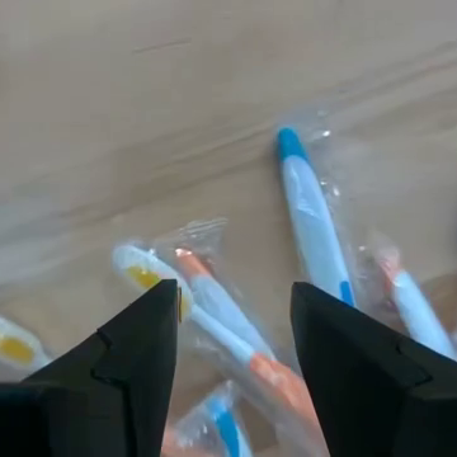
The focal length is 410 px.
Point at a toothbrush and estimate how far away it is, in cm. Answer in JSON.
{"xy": [314, 229], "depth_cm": 15.4}
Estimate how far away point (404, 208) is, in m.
0.159
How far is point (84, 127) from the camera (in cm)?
14.9
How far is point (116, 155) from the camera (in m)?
0.151
